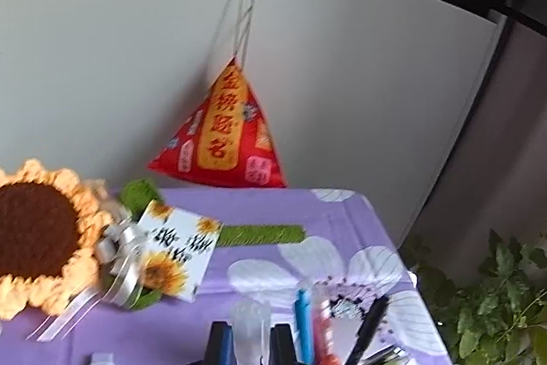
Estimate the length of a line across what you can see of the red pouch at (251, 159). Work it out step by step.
Actual span ≈ 18.2 cm
Edge pixels: (193, 114), (285, 186)
Span in pixels = √((285 - 193)² + (186 - 114)²) = 117 px
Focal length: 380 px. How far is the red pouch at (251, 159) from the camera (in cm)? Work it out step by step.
Distance = focal length × actual span / span in pixels = 380 × 18.2 / 117 = 59.1 cm
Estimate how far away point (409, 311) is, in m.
0.426
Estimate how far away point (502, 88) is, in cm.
70.7
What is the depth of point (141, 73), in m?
0.571
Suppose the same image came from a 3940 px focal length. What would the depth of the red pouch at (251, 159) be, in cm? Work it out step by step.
Distance = focal length × actual span / span in pixels = 3940 × 18.2 / 117 = 612.9 cm
